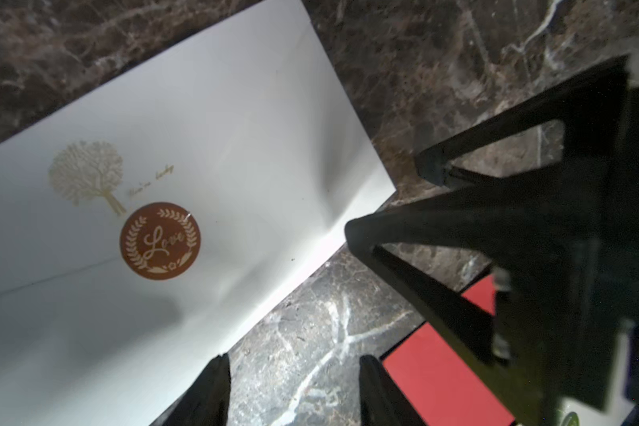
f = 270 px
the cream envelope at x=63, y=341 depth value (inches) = 4.0
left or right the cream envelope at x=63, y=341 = left
